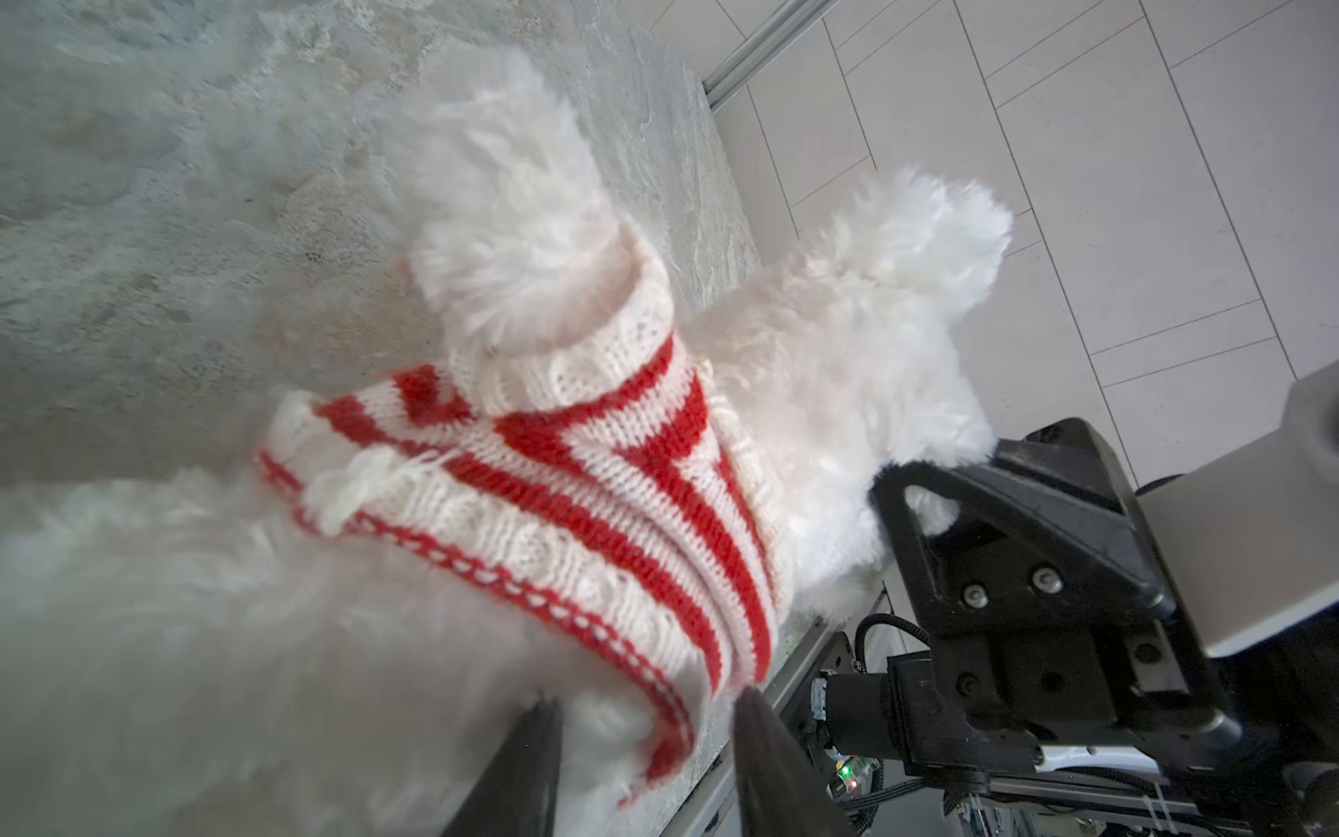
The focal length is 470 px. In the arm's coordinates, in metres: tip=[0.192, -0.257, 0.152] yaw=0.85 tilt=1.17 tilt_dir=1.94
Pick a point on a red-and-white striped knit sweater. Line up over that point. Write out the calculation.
Red-and-white striped knit sweater: pixel (569, 475)
Spot straight below the gripper: (641, 716)
Error right in the picture ≈ -0.032 m
Error up in the picture ≈ 0.035 m
Picture right, in the arm's axes = (cos(yaw), sin(yaw)) = (cos(0.85), sin(0.85)) = (0.660, 0.751)
Picture up, in the arm's axes = (-sin(yaw), cos(yaw)) = (-0.751, 0.660)
Move = error right × picture right + error up × picture up = -0.032 × (0.660, 0.751) + 0.035 × (-0.751, 0.660) = (-0.047, -0.001) m
Target = tip + move = (0.192, -0.257) + (-0.047, -0.001) = (0.145, -0.258) m
Length of the move = √((-0.047)² + (-0.001)²) = 0.047 m
Lined up before moving (within 0.02 m)? 0.047 ≥ 0.02, so no
